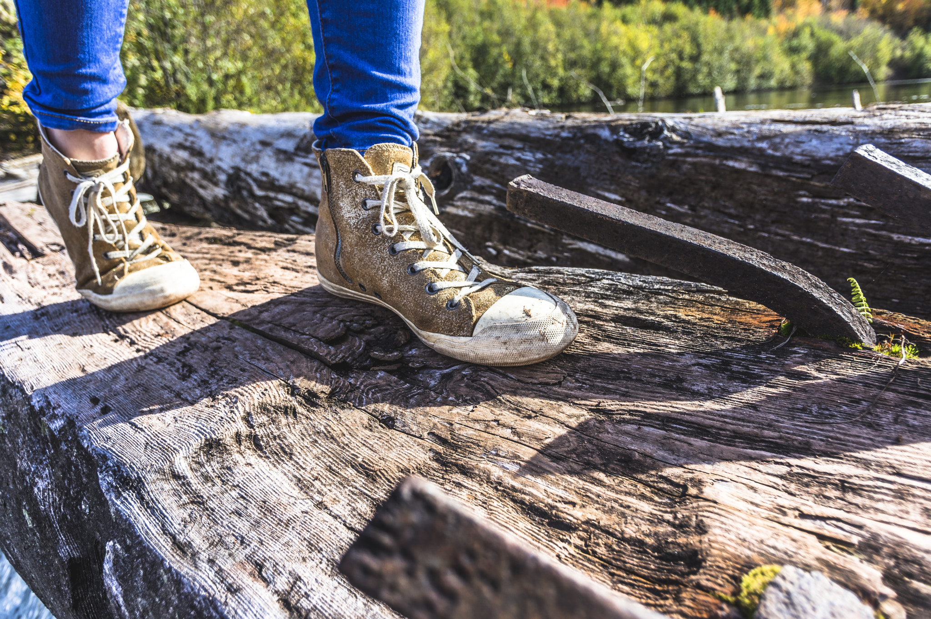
Find the true width of the tan suede high-top sneaker @ (424,265).
A. 0.088 meters
B. 0.042 meters
Answer:
A.
Tell me how long the sneaker toe cap @ (150,287) is, end to end.
A. 0.180 meters
B. 0.117 meters
Answer:
B.
What is the real-world size of the tan suede high-top sneaker @ (424,265) at its longest?
A. 0.684 meters
B. 0.437 meters
C. 0.279 meters
D. 0.178 meters
Answer:
C.
